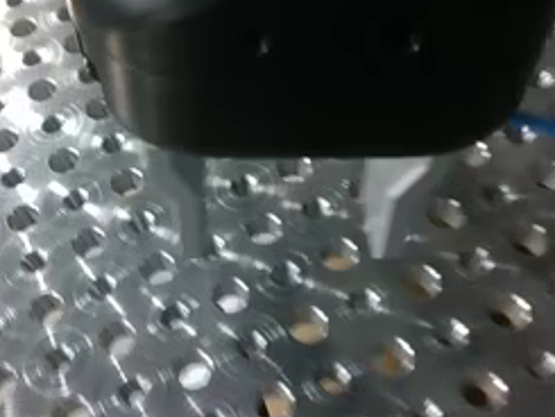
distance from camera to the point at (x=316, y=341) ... 158 mm
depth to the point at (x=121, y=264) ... 170 mm
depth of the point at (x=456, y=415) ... 149 mm
